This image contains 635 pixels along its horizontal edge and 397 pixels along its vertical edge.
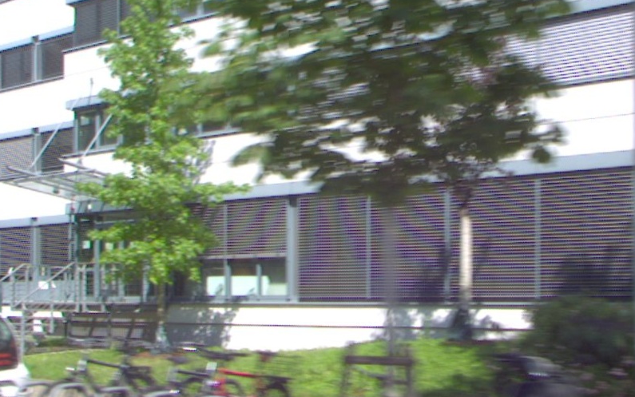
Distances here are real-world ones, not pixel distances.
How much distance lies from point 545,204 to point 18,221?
19.4 metres

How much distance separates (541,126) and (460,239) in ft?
9.68

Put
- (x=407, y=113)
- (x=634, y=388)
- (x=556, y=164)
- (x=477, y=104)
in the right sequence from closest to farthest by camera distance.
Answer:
(x=407, y=113) → (x=477, y=104) → (x=634, y=388) → (x=556, y=164)

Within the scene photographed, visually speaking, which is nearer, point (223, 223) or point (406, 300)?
point (406, 300)

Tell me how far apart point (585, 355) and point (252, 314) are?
36.3ft

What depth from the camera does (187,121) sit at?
7.10m

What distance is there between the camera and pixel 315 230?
63.4ft

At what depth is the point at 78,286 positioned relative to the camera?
20.3 meters

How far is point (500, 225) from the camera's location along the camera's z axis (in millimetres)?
16720

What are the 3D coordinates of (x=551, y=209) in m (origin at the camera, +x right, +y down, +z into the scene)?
(4.84, 0.22, 16.08)

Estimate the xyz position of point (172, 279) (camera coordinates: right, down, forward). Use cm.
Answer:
(-331, 181, 1806)

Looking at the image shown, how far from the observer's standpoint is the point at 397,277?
58.9 ft

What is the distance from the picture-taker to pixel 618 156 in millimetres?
15327

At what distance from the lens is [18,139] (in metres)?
28.8

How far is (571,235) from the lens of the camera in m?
16.1

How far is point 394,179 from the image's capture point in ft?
20.7

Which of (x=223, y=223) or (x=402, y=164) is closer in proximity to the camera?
(x=402, y=164)

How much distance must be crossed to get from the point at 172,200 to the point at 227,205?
2.86 metres

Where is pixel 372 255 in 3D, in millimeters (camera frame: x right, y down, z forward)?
(1338, 1309, 18577)

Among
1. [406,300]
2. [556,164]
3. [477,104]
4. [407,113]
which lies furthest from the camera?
[406,300]

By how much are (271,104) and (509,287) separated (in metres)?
11.2

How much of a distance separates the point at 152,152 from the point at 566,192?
30.1ft

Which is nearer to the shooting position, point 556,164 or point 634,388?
point 634,388
